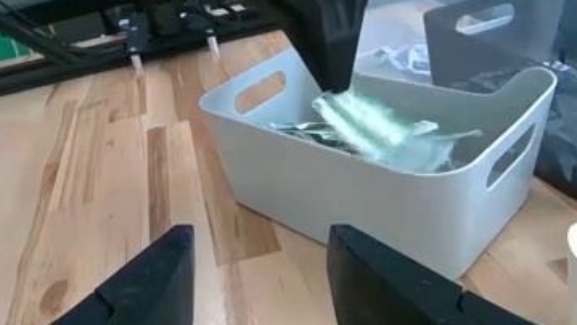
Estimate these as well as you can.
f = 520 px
Quick one: depth of pixel (500, 211)?
(A) 0.325 m (B) 0.698 m (C) 1.500 m
A
I'd like to know the distance between pixel (76, 129) and pixel (98, 160).
(A) 0.030 m (B) 0.044 m (C) 0.097 m (D) 0.065 m
C
pixel (164, 267) vs pixel (364, 150), which is further away
(A) pixel (364, 150) (B) pixel (164, 267)
A
Compute the depth of pixel (286, 44) in camera coordinates.
(A) 0.692 m (B) 1.933 m (C) 1.157 m
A
Give the depth of pixel (122, 84) relative to the camera.
(A) 1.218 m (B) 0.664 m
B
Depth reading at pixel (98, 160)?
(A) 0.492 m (B) 1.073 m (C) 0.226 m (D) 0.103 m
A
So how far is pixel (164, 267) from pixel (122, 84)?
(A) 0.627 m (B) 0.435 m (C) 0.903 m
A
What's the as-the-crow-flies distance from pixel (500, 211) to pixel (364, 150)?
(A) 0.062 m (B) 0.087 m
B
